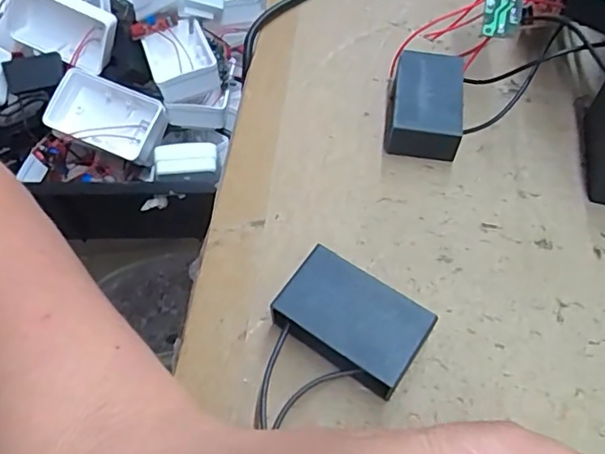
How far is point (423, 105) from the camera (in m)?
0.228
